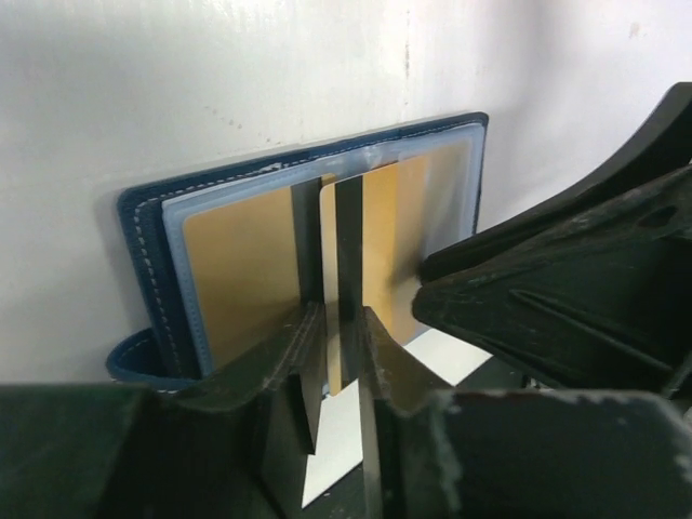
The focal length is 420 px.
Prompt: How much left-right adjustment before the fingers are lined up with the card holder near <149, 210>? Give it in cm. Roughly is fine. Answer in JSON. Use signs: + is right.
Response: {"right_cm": -4}

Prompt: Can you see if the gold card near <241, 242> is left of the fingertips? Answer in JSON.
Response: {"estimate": true}

